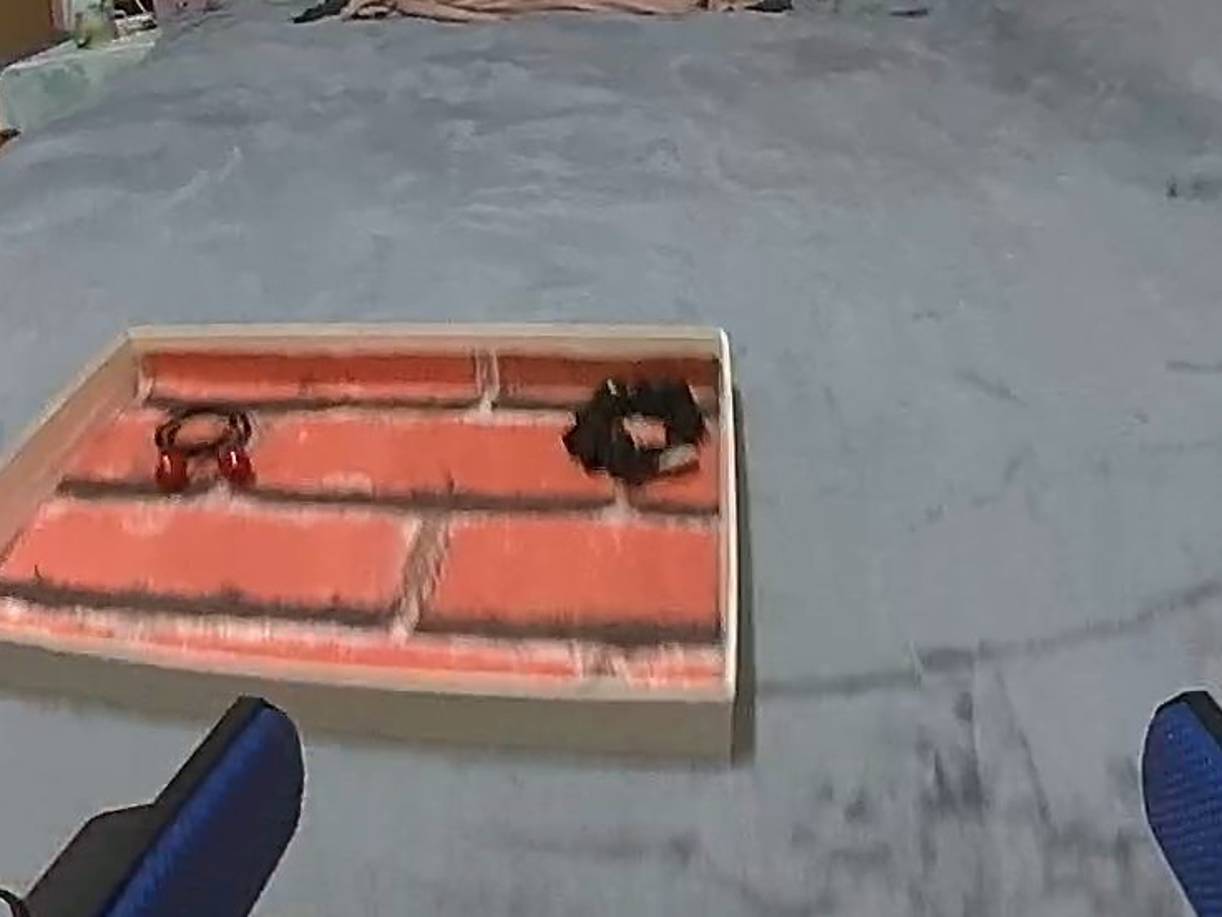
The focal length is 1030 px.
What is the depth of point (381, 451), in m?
0.47
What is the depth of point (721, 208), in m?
0.74
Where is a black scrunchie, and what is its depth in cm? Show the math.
Pixel: (640, 431)
Endpoints: (567, 431), (708, 431)
Apparent size = 708 − 567 = 141 px
True size ≈ 6.4 cm
Distance from the camera = focal length × true size / apparent size = 1030 × 6.4 / 141 = 46.8 cm
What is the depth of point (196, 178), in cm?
82.0
